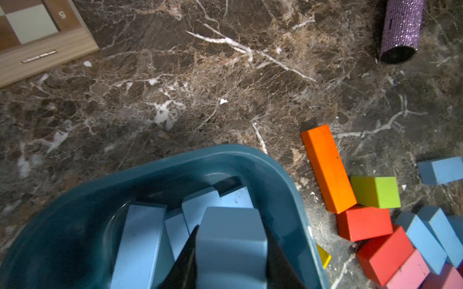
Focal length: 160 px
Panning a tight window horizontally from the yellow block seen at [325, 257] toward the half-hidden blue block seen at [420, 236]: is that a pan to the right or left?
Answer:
right
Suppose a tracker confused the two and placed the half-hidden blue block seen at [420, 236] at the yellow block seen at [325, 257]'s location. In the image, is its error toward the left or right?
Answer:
left
